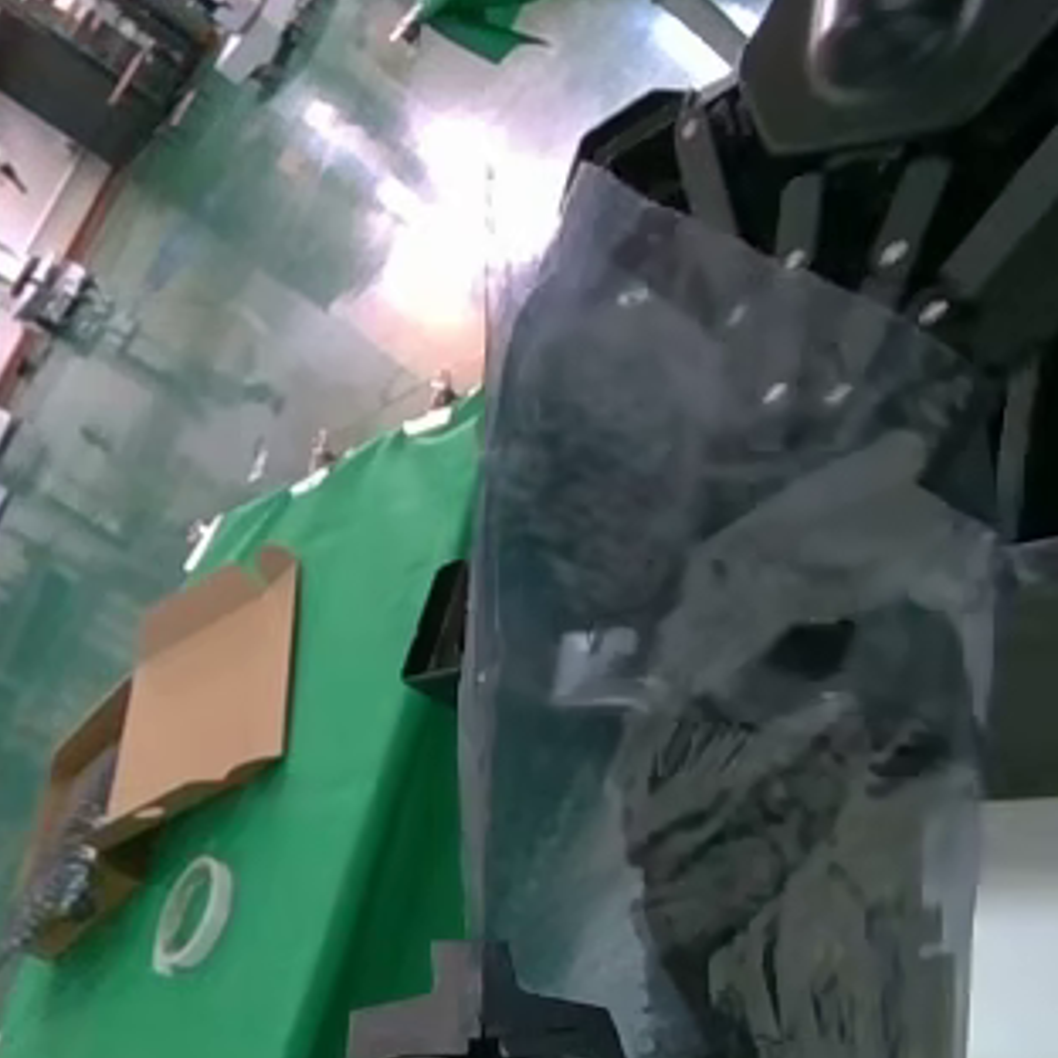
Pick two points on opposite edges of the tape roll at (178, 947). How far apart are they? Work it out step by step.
True span ≈ 9.2 cm
Opposite edges: (165, 973), (219, 867)
Span in pixels = sqrt((219 - 165)^2 + (973 - 867)^2) = 119 px
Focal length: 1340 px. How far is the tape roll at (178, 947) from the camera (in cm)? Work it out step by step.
Distance from the camera = focal length * true span / span in pixels = 1340 * 9.2 / 119 = 103.6 cm
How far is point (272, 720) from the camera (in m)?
1.100
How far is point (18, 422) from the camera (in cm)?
764.2
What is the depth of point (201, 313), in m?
5.493
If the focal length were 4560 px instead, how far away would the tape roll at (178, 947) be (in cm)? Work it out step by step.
Distance from the camera = focal length * true span / span in pixels = 4560 * 9.2 / 119 = 352.5 cm
